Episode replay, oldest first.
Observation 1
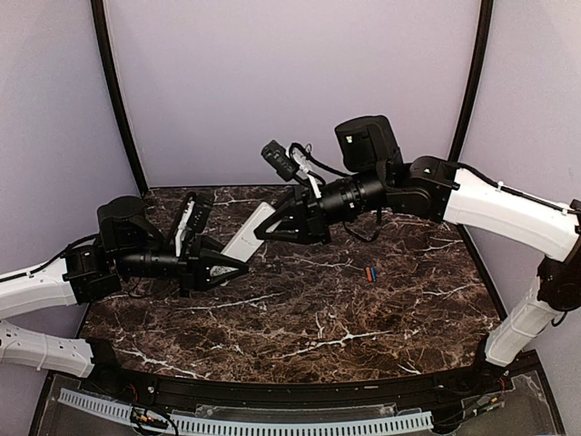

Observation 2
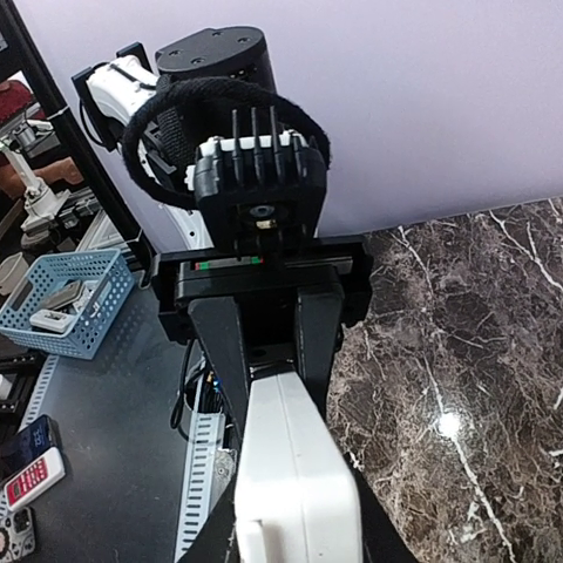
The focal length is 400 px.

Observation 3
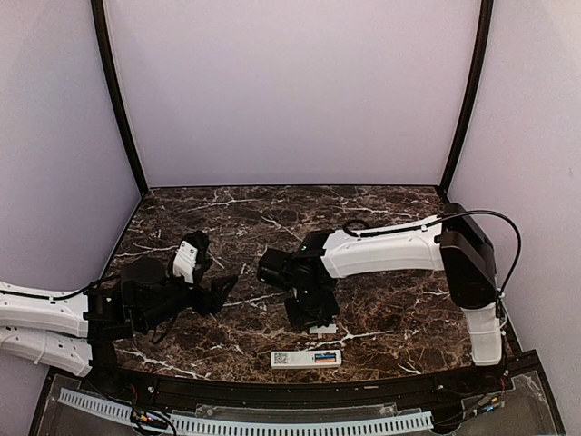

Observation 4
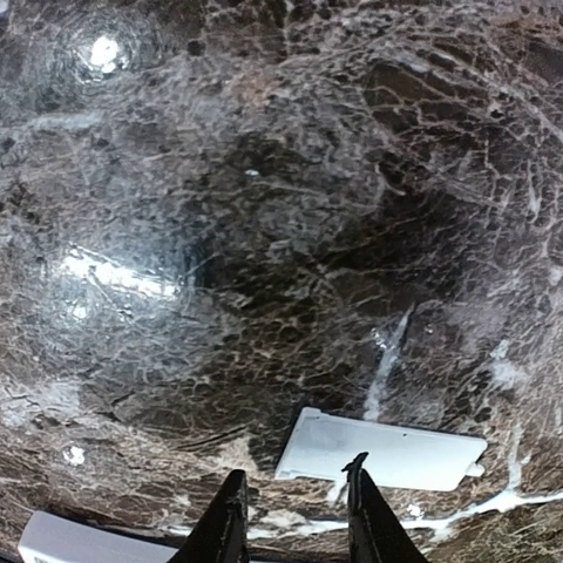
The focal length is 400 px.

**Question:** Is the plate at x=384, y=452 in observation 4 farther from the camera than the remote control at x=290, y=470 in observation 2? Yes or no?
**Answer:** Yes

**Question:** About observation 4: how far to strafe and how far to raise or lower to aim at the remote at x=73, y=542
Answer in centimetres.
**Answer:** 8.1 cm to the left, 4.5 cm down

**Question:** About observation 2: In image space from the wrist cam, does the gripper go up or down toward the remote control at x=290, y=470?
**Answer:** Up

